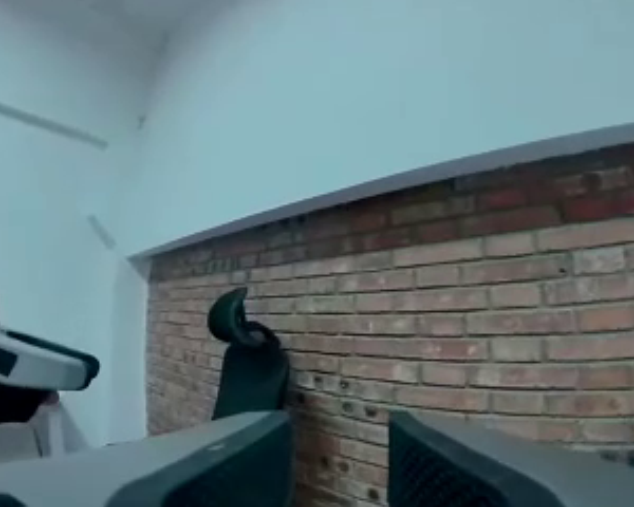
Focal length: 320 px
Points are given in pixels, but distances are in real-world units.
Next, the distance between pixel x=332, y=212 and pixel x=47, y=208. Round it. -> That's roughly 168 centimeters.
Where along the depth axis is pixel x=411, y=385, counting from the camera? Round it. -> The camera is 75 centimeters from pixel x=411, y=385.
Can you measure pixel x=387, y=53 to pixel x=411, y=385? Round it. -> It's about 89 centimeters.
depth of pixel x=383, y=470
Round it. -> 75 centimeters or so.
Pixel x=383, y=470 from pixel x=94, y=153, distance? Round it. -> approx 226 centimeters
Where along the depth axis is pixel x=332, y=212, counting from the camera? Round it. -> I'd say 102 centimeters.
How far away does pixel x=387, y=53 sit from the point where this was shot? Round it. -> Around 80 centimeters.
